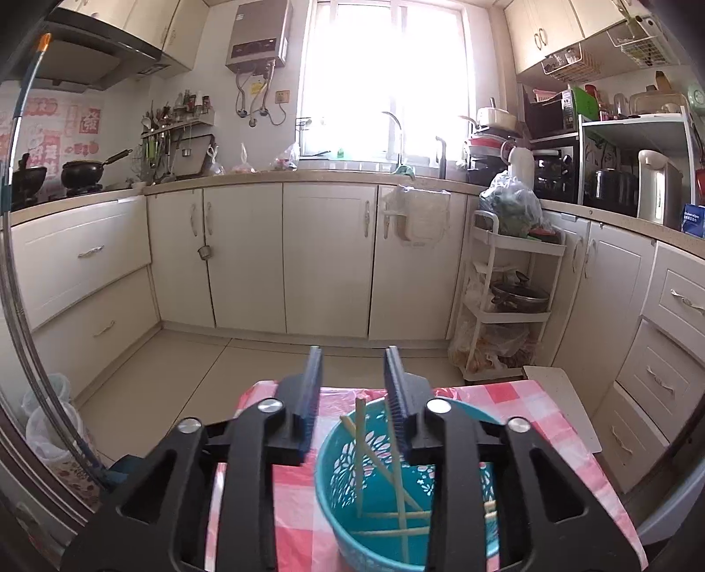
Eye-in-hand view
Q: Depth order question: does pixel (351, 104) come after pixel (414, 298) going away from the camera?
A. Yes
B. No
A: A. Yes
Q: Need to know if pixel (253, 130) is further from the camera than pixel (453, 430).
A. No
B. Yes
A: B. Yes
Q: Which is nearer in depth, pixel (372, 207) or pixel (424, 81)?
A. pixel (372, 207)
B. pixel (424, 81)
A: A. pixel (372, 207)
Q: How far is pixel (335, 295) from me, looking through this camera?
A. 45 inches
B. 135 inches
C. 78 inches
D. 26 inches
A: A. 45 inches
